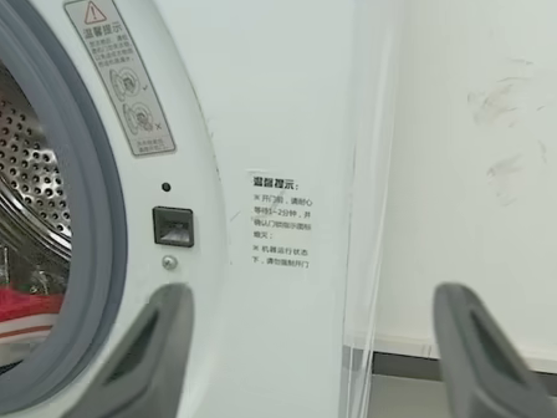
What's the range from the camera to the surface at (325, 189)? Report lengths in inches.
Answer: 11.7 in
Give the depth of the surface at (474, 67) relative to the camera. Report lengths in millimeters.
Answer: 838 mm
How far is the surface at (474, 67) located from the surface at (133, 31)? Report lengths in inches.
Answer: 24.9 in
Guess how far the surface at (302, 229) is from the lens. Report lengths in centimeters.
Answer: 30.6 cm
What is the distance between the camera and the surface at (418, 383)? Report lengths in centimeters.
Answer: 99.5 cm
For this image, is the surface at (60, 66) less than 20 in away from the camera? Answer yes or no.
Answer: yes
